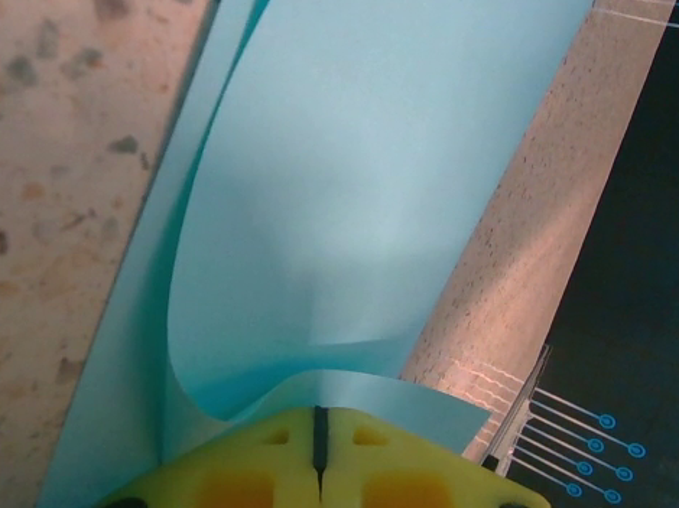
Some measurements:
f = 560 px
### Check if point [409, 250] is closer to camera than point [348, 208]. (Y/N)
N

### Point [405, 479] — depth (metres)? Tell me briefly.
Along the camera's viewing axis, point [405, 479] is 0.071 m out.

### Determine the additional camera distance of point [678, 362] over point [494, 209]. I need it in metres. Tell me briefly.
How much farther point [678, 362] is than point [494, 209] from the camera: 0.440 m.

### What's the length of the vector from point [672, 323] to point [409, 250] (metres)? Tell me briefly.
The distance separating point [672, 323] and point [409, 250] is roughly 0.605 m.

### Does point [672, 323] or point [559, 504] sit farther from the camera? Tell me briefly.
In this photo, of point [672, 323] and point [559, 504], the more distant one is point [559, 504].

